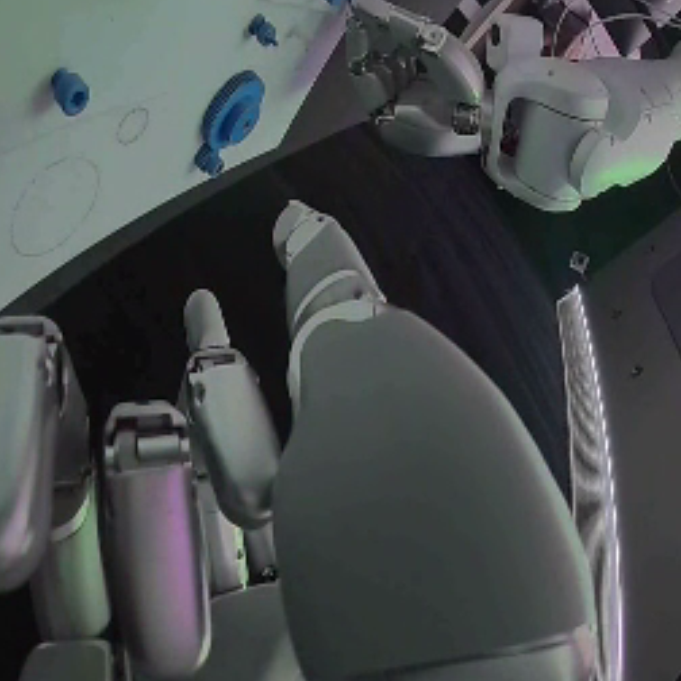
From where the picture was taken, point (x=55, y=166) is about 15 centimetres away.
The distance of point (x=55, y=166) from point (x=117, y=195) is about 7 centimetres.
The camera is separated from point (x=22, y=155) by 12 centimetres.
